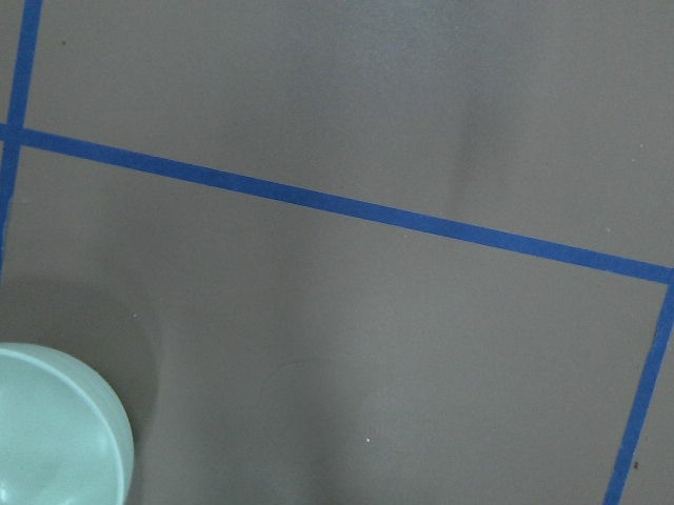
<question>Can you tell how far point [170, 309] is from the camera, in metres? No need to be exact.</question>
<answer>About 0.29 metres</answer>
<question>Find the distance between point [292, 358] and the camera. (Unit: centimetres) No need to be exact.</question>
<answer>About 30 centimetres</answer>
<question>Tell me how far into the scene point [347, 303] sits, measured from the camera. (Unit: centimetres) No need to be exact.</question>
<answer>About 29 centimetres</answer>
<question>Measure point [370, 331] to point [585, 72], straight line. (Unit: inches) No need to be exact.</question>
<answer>About 8 inches</answer>
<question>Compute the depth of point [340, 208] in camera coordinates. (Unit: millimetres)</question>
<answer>About 285 millimetres</answer>
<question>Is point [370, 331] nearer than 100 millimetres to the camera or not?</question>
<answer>No</answer>
